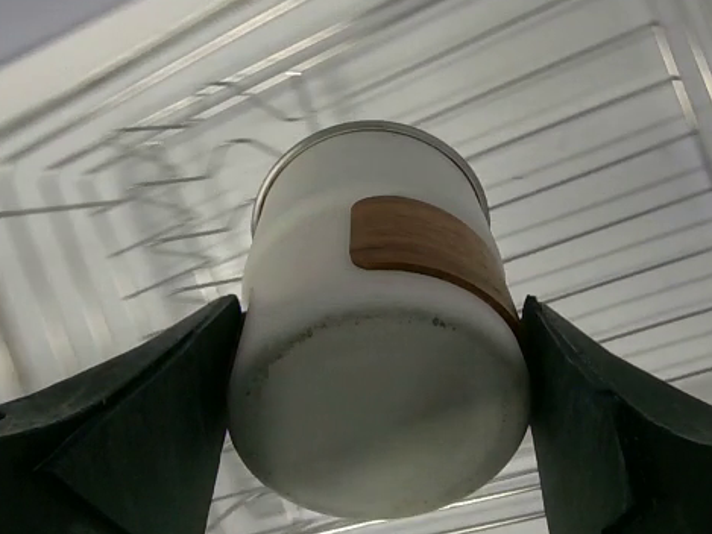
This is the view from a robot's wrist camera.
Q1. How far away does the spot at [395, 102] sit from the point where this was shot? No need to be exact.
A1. 37 cm

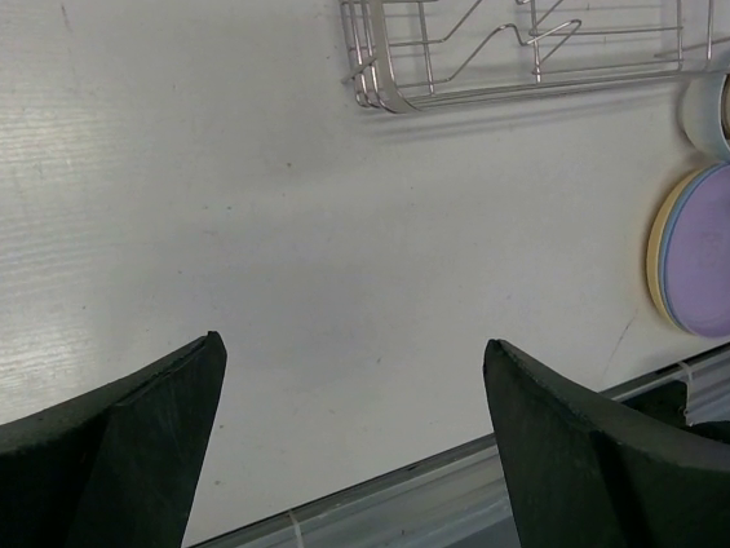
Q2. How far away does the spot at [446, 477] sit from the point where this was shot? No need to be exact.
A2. 49 cm

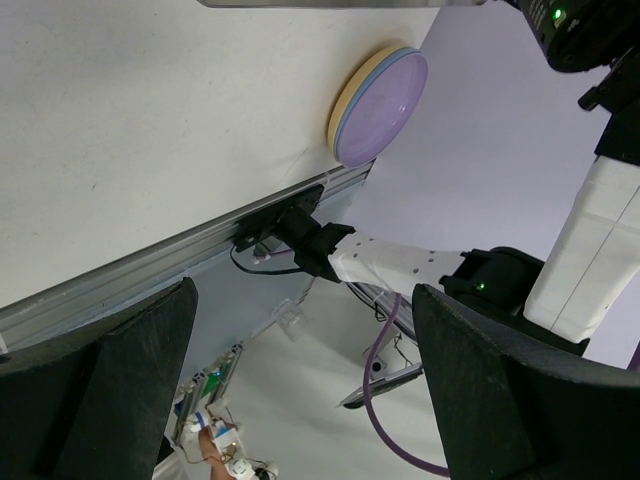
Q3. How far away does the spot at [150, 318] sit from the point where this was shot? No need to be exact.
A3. 11 cm

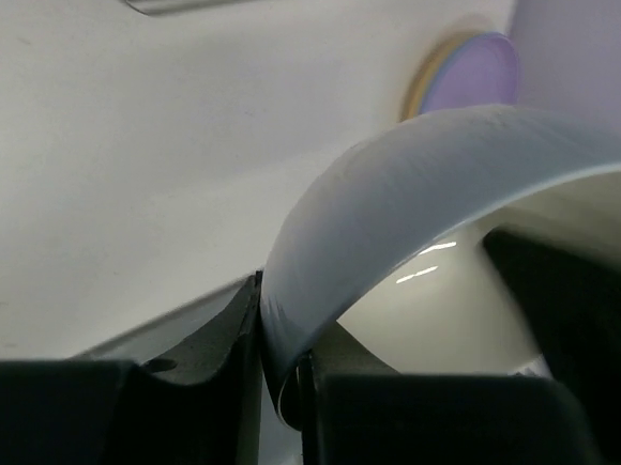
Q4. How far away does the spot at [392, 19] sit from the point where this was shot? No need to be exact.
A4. 46 cm

